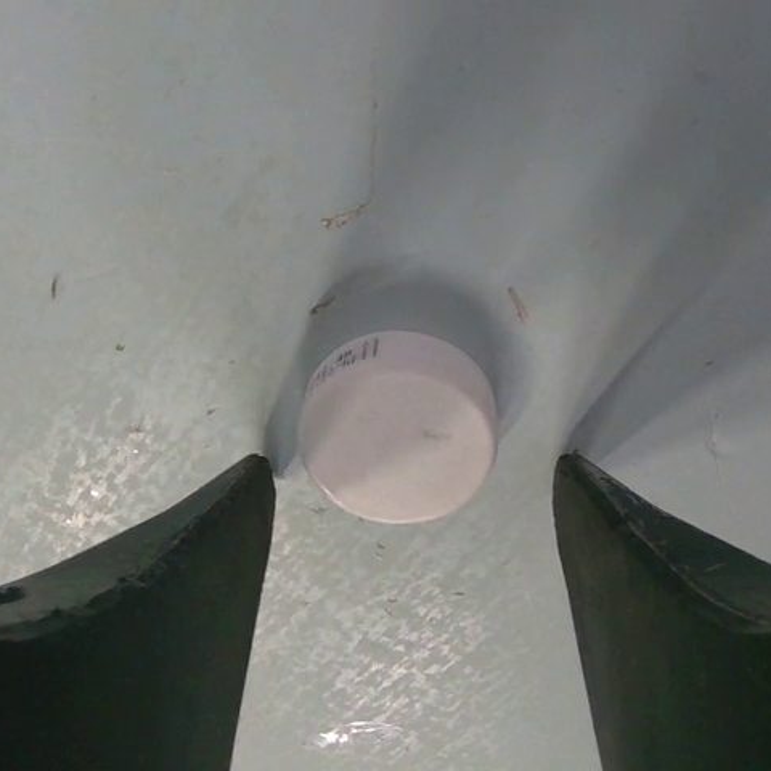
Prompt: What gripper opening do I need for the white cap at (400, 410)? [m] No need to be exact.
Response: 0.04

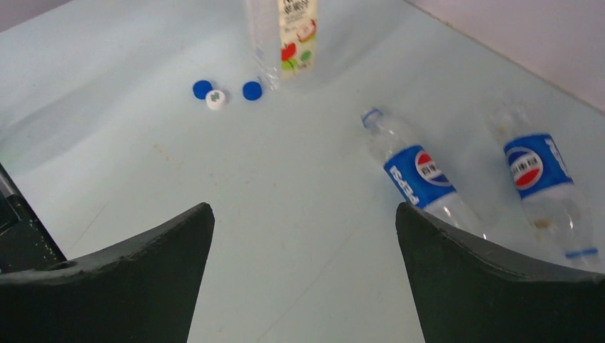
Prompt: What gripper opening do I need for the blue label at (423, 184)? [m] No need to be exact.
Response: 0.07

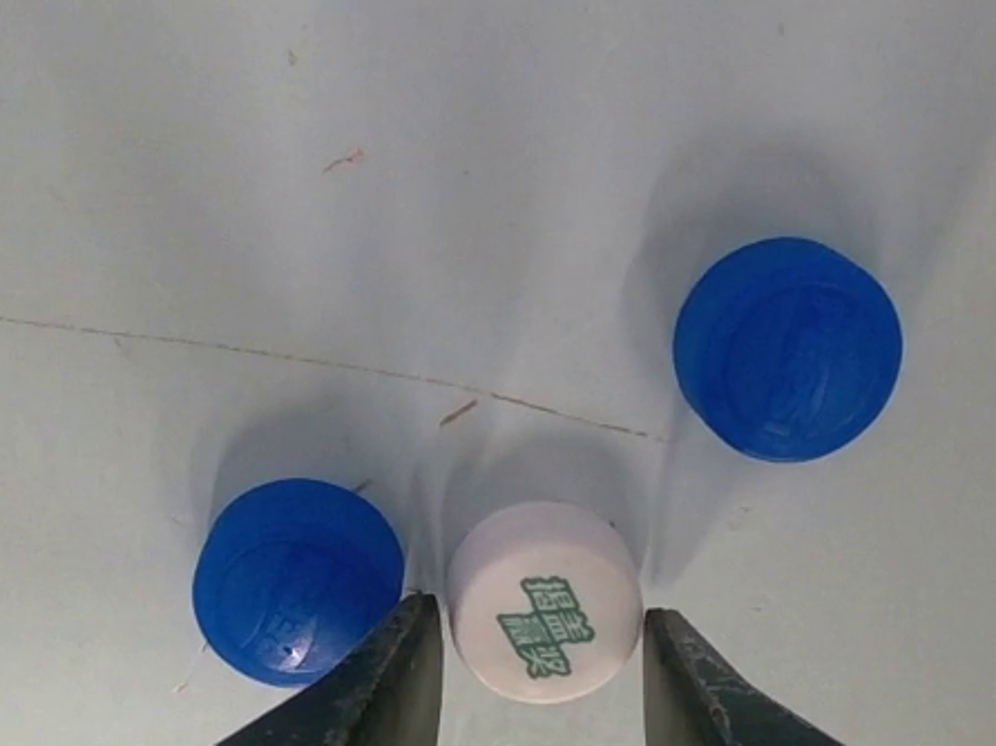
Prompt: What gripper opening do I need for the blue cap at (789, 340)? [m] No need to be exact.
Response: 0.03

